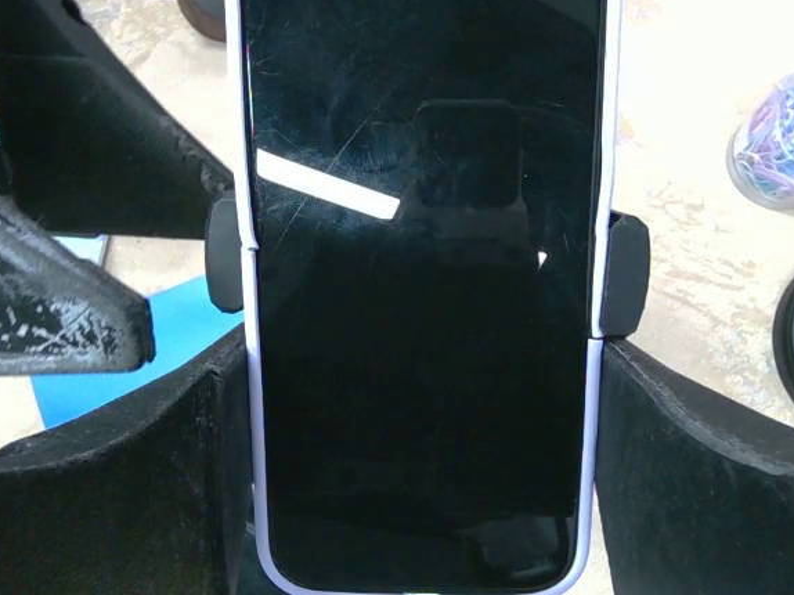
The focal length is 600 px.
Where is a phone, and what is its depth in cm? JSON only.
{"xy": [423, 40], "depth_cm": 11.4}
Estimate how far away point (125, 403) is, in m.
0.092
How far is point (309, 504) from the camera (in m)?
0.127
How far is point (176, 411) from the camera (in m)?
0.090
